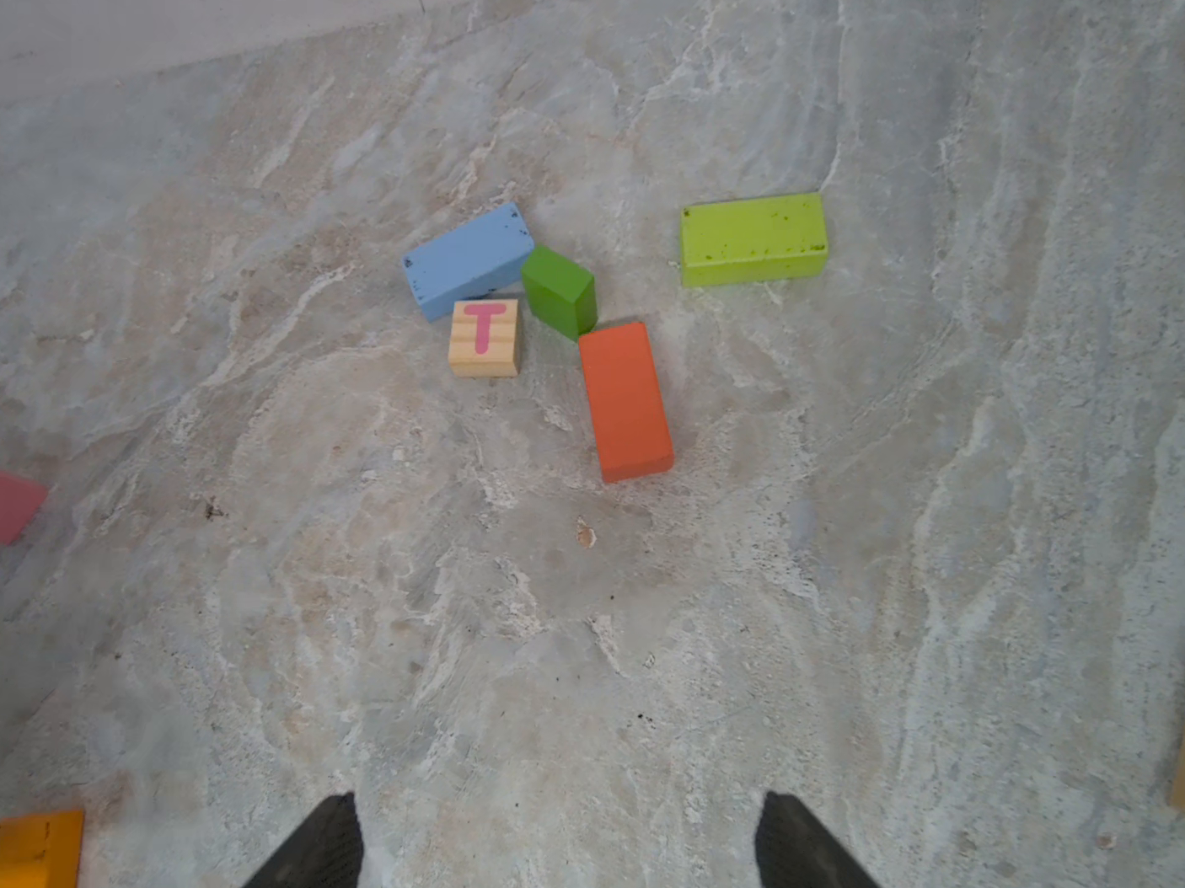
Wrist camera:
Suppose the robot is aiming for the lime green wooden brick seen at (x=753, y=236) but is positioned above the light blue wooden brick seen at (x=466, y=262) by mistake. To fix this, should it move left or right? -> right
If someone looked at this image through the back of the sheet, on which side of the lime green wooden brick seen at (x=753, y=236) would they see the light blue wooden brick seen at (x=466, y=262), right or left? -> right
